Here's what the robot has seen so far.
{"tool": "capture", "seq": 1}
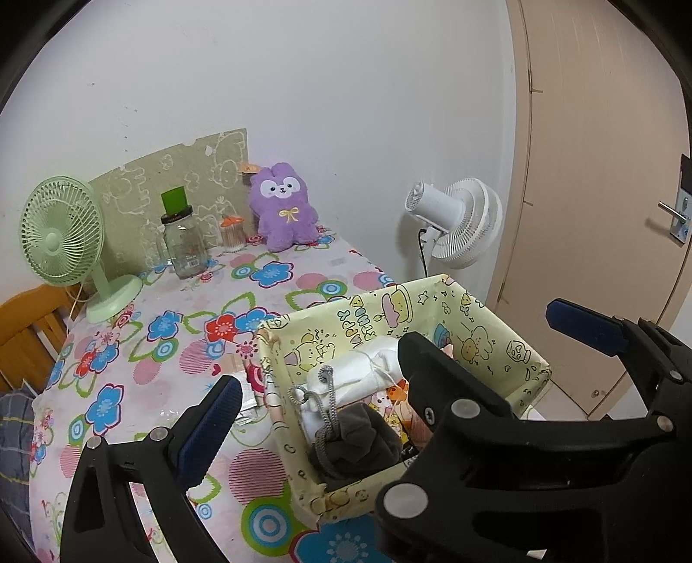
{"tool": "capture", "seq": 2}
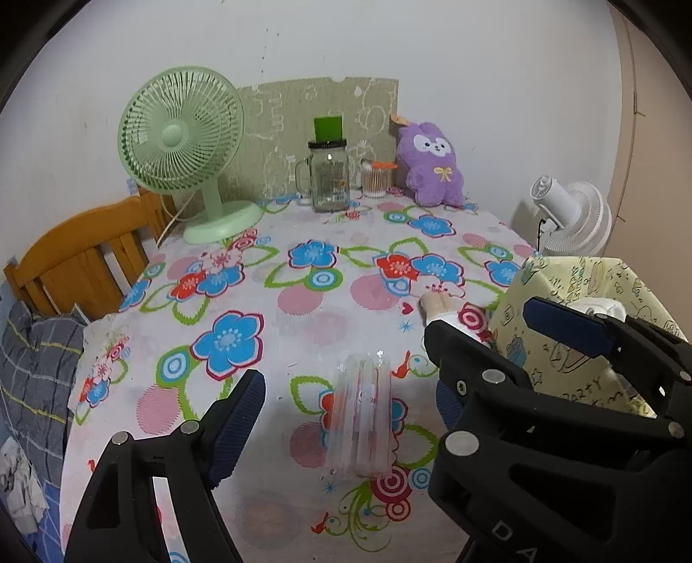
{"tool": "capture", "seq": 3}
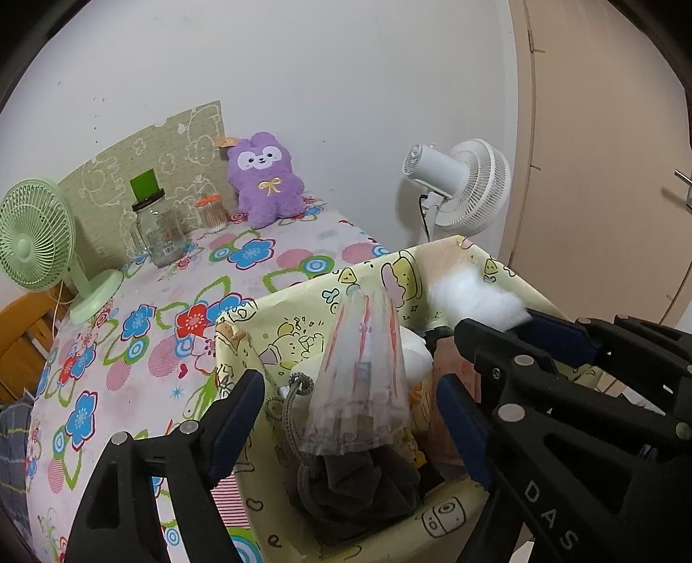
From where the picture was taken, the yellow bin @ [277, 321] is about 16.7 centimetres away.
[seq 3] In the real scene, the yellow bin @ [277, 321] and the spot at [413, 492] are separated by 12.8 centimetres, point to point.
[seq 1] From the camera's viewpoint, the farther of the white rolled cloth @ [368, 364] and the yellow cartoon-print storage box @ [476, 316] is the yellow cartoon-print storage box.
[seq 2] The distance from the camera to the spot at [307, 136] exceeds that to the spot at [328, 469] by 38.6 centimetres.
